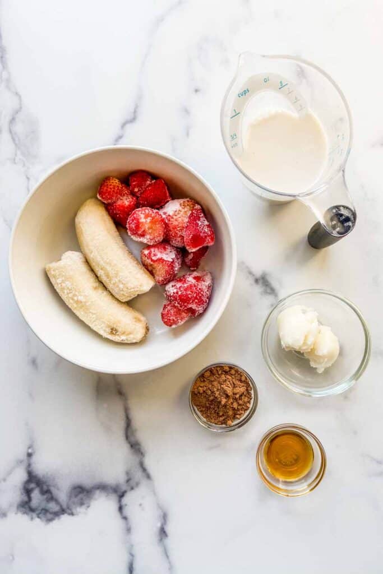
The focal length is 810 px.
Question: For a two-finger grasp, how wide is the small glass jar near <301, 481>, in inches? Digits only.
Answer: 2.4

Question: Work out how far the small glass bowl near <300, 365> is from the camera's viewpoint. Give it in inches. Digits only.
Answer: 28.8

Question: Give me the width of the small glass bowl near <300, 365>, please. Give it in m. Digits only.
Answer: 0.096

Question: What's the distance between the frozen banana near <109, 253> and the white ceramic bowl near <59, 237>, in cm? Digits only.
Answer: 5.3

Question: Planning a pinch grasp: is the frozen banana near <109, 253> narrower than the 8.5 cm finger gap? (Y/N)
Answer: Y

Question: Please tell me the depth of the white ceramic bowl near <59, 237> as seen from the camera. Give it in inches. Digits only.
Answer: 28.5

